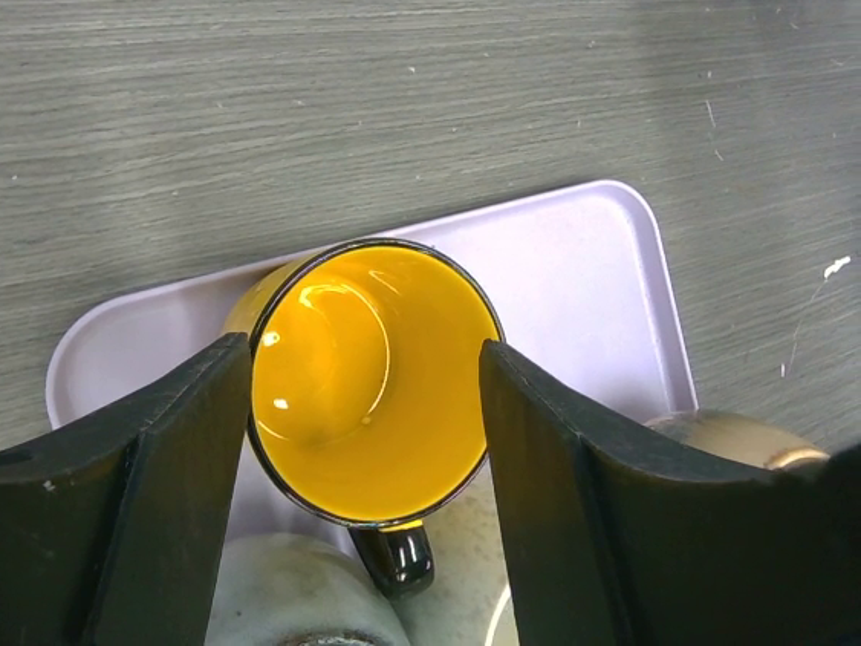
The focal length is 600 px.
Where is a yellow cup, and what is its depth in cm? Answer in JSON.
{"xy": [369, 328], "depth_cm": 25.5}
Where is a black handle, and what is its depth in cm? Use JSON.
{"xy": [396, 557], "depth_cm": 19.8}
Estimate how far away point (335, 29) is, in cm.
27.6
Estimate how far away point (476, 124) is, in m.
0.30
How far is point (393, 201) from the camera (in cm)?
28.3
